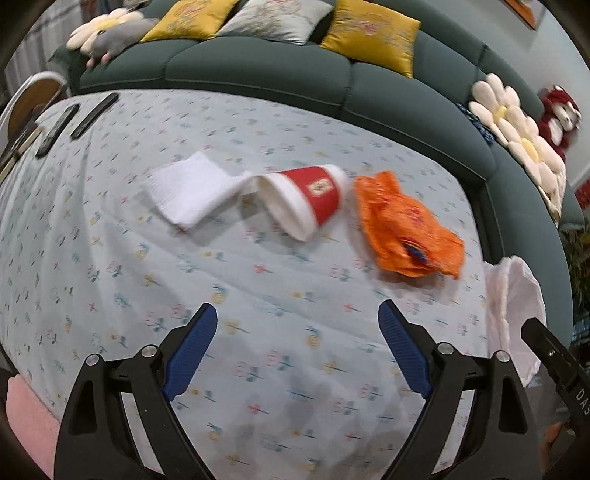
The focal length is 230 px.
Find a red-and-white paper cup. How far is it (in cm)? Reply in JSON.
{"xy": [302, 199], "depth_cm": 21.8}
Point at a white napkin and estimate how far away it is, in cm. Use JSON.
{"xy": [187, 189], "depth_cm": 23.1}
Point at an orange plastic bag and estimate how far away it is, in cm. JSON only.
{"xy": [410, 244], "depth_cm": 22.7}
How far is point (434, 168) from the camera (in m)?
0.368
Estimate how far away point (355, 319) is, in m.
0.211
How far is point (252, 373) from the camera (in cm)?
17.1
